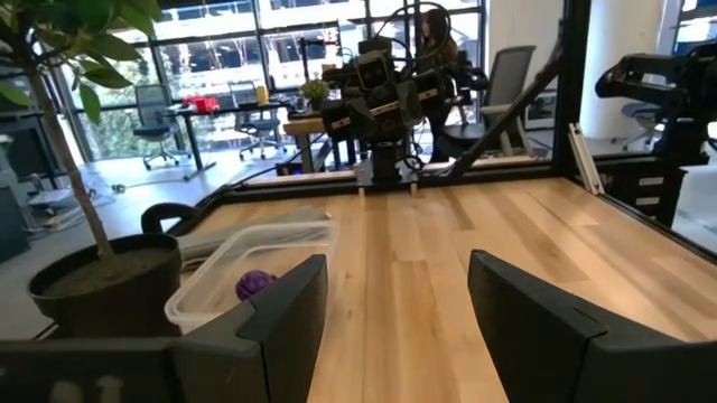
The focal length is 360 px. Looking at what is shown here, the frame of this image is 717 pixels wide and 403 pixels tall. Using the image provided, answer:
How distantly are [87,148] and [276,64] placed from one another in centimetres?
283.6

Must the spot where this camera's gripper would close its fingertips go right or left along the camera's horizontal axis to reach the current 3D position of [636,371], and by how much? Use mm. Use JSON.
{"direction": "right", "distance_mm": 26}

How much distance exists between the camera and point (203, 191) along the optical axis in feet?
12.493

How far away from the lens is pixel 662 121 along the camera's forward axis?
745 mm

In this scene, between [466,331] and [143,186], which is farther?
[143,186]

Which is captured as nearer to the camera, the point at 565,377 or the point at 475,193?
the point at 565,377

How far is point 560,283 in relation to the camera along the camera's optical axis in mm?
406

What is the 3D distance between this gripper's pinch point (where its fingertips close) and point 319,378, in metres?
0.244

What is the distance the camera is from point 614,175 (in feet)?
2.429

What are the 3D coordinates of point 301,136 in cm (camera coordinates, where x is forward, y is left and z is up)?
(227.0, 37.7, 43.2)

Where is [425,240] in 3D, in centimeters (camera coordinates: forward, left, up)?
(54.0, -9.3, -5.2)

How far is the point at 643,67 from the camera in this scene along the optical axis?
771 millimetres

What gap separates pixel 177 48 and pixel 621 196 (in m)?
5.085

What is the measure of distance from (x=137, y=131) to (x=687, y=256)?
5.503 m

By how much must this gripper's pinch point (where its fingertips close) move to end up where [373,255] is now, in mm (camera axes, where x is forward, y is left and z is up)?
(400, -6, -52)

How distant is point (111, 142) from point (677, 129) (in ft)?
19.027

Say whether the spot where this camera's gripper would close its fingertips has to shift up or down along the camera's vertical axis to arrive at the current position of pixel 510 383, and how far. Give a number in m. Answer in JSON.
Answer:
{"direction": "down", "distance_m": 0.021}

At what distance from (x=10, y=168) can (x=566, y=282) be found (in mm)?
4351

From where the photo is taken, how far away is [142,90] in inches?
181.37

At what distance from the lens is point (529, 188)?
69.9cm

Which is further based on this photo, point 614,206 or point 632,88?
point 632,88

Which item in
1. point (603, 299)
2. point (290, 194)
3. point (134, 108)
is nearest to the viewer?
point (603, 299)

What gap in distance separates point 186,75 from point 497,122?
15.837 ft

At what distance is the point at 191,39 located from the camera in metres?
4.462

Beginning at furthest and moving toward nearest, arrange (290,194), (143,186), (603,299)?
(143,186) → (290,194) → (603,299)

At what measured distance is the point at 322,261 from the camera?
0.333 feet

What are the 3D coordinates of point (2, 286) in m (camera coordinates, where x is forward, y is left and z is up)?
(2.402, 2.399, -0.541)
